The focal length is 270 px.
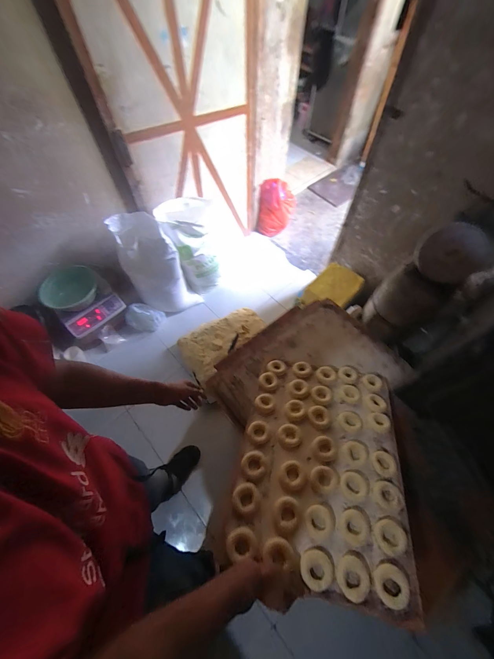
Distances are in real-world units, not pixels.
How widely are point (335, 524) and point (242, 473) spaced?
0.24m

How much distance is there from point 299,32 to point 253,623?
2.79 meters

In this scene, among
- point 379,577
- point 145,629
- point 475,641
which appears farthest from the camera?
point 475,641

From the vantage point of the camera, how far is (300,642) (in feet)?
3.85

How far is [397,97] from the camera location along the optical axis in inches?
37.27

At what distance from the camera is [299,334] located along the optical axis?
3.548ft

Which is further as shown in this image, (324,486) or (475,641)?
(475,641)

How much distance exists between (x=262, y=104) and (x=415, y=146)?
85.5 cm

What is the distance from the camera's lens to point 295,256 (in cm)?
210.0

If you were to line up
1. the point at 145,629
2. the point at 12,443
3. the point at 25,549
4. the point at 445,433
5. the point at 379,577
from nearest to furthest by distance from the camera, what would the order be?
the point at 25,549, the point at 12,443, the point at 145,629, the point at 379,577, the point at 445,433

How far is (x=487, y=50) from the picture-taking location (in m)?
0.76

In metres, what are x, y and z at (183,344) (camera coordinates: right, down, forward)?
(-0.407, 0.094, 1.698)

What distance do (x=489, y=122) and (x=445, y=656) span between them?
6.799 ft

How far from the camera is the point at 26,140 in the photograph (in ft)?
3.50

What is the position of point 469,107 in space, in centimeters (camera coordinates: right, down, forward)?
(72.0, -71.8, 86.2)

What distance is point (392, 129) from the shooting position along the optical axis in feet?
3.40

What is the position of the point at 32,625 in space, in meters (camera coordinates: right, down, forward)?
(-0.165, 0.228, 0.205)

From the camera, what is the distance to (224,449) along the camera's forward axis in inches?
61.14

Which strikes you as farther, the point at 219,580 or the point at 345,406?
the point at 345,406

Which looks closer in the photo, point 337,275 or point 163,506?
point 163,506

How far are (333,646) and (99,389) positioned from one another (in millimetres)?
1585

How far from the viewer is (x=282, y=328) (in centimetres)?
108.3

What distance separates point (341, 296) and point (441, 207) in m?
0.58
